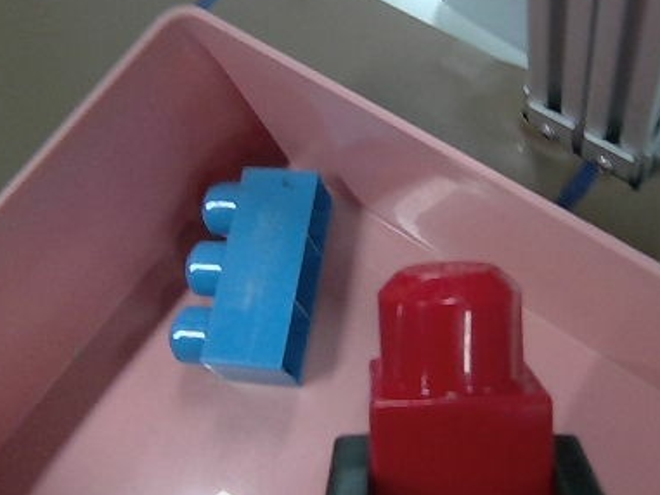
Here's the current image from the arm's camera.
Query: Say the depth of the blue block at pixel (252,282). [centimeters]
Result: About 36.6 centimeters from the camera.
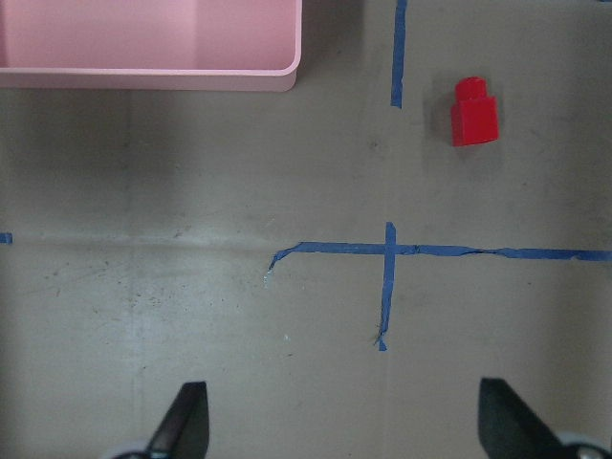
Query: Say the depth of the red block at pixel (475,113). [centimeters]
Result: About 38.5 centimeters from the camera.
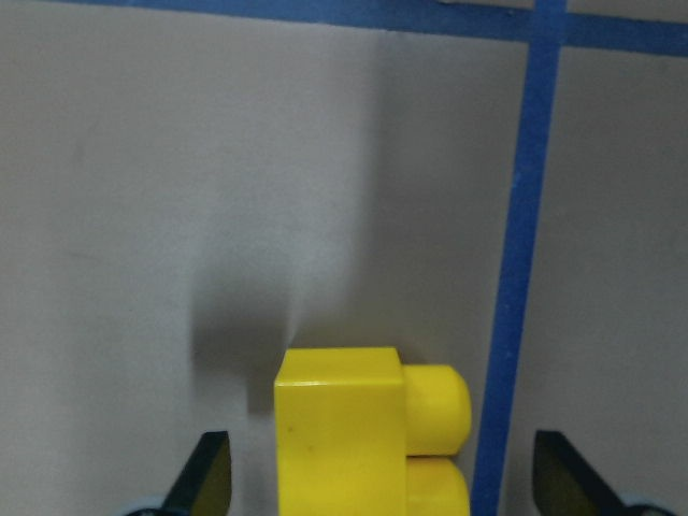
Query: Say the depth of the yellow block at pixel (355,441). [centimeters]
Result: About 14.1 centimeters from the camera.
